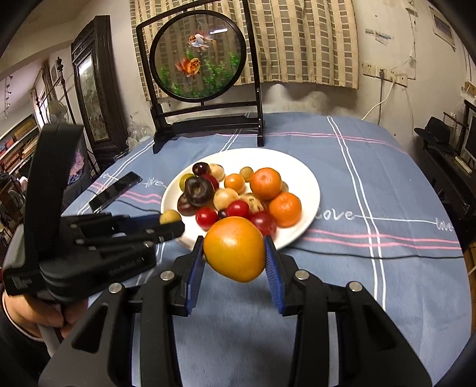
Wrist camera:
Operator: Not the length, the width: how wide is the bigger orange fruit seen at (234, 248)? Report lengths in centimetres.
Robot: ~4.2 cm
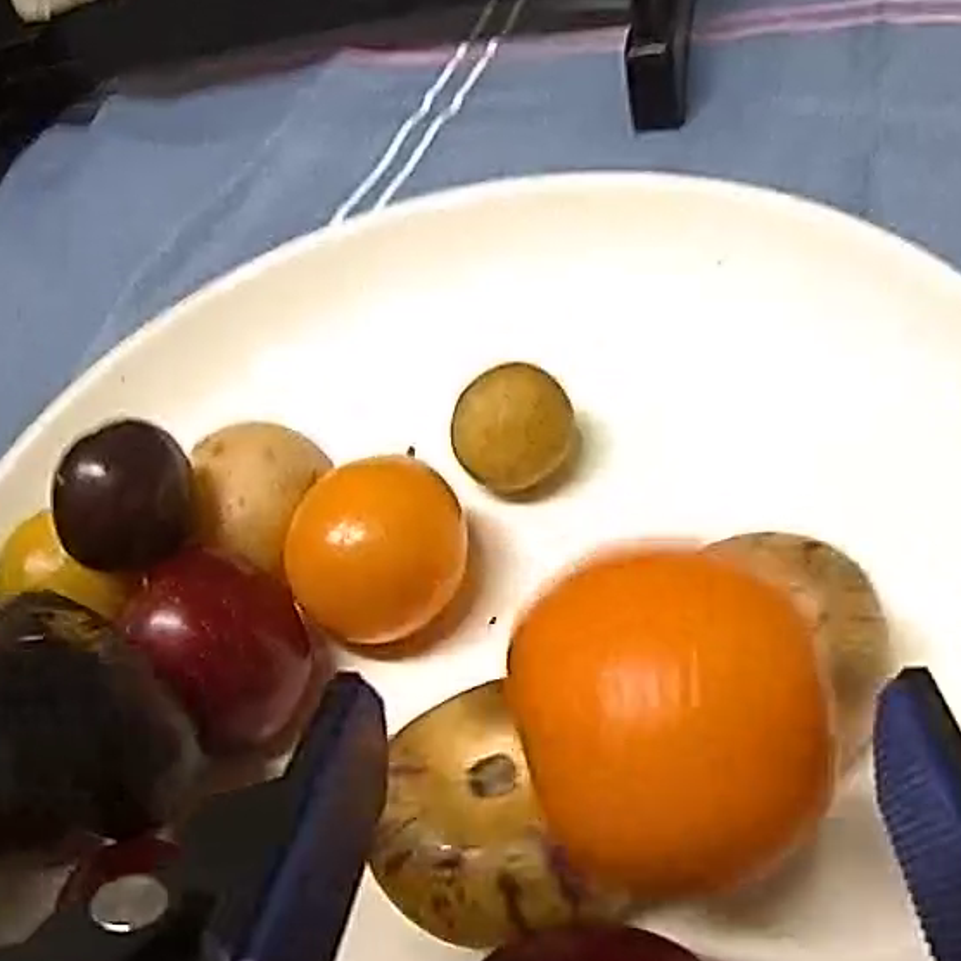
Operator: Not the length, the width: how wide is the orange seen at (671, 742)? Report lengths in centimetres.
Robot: ~4.0 cm
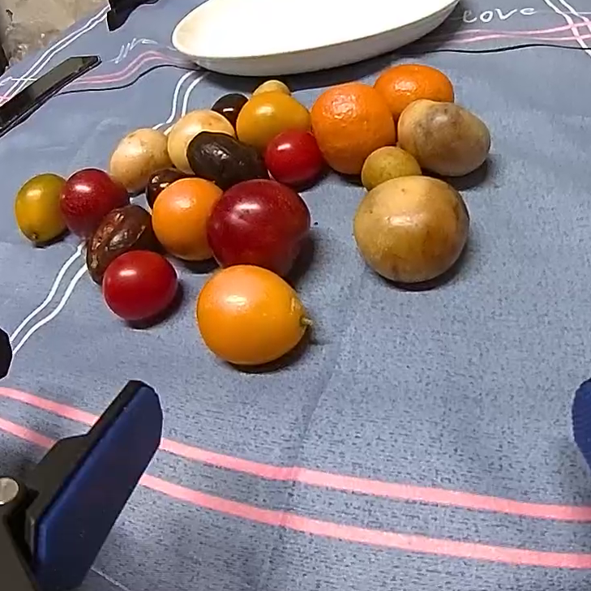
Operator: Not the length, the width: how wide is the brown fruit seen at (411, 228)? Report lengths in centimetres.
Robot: ~4.4 cm
